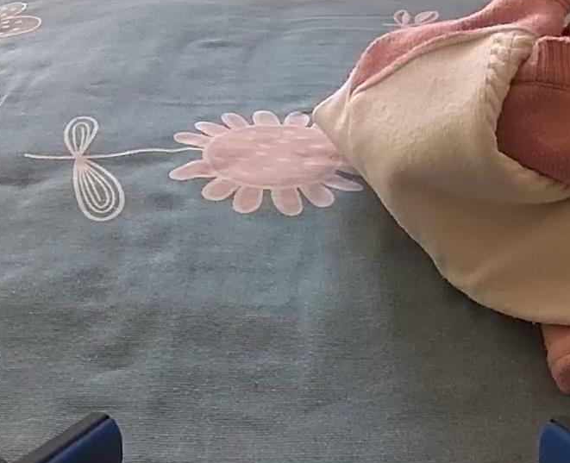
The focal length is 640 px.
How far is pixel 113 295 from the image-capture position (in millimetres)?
359

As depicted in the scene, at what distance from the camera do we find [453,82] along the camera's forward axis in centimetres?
31.5

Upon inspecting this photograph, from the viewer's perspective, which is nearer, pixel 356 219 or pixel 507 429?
pixel 507 429

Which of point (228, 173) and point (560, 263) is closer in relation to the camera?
point (560, 263)

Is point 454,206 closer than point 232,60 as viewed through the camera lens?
Yes

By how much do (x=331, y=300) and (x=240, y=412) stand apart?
0.085 metres

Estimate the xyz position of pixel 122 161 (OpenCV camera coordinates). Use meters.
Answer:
(-0.119, -0.052, 0.459)

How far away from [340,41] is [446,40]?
303 millimetres

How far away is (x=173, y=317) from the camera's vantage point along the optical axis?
344 millimetres

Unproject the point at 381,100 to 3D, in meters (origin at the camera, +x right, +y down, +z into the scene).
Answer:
(0.054, -0.075, 0.357)

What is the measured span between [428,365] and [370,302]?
50mm

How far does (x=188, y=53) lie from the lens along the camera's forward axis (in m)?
0.602

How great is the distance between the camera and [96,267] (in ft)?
1.228

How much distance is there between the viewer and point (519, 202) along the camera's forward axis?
311 millimetres

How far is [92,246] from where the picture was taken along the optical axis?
38.8 centimetres

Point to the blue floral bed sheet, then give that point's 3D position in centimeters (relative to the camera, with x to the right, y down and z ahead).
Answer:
(79, 240), at (-13.0, 0.4, 39.3)

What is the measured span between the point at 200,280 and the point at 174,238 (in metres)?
0.042

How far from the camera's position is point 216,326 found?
0.341 meters
